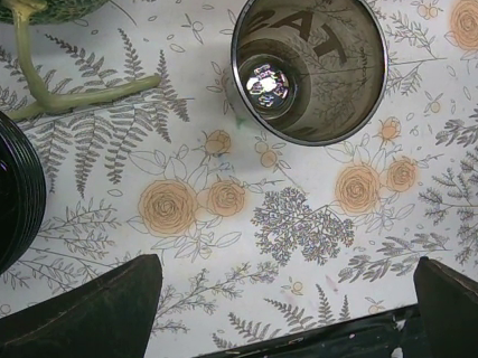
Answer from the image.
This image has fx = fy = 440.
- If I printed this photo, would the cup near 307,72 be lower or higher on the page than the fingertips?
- Higher.
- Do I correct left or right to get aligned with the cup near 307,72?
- Right.
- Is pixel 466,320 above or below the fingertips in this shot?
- Below.
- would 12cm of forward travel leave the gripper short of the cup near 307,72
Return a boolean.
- True
